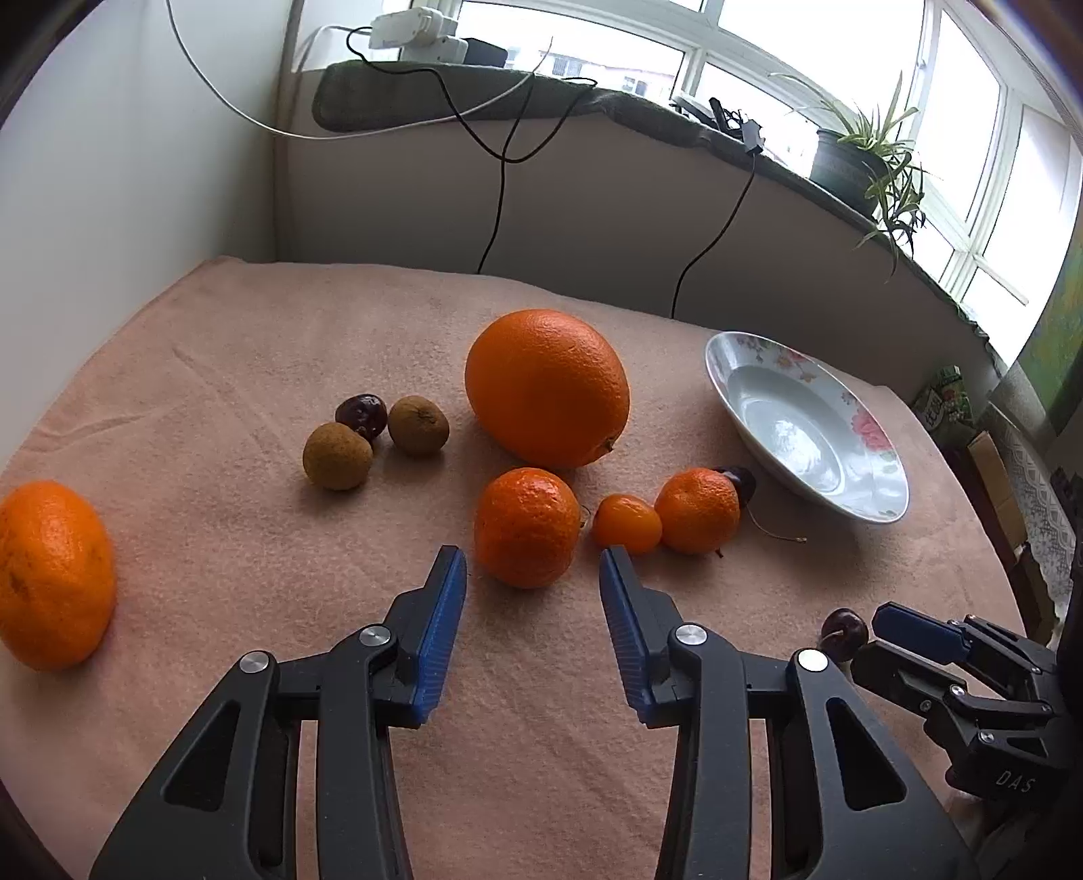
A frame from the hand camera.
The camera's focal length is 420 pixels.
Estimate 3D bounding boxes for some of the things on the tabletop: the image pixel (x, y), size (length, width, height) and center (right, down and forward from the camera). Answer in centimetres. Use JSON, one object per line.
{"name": "large orange fruit", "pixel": [527, 521], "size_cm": [3.2, 2.9, 3.4], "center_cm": [-0.7, 3.3, 13.7]}
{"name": "brown longan fruit", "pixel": [335, 457], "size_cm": [2.6, 1.8, 2.0], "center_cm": [-7.9, 0.8, 14.9]}
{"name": "large orange fruit", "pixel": [698, 509], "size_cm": [3.4, 2.6, 2.9], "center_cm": [6.3, 3.3, 16.4]}
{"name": "brown longan fruit", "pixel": [417, 426], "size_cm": [2.4, 1.7, 1.8], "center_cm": [-5.3, -0.5, 17.3]}

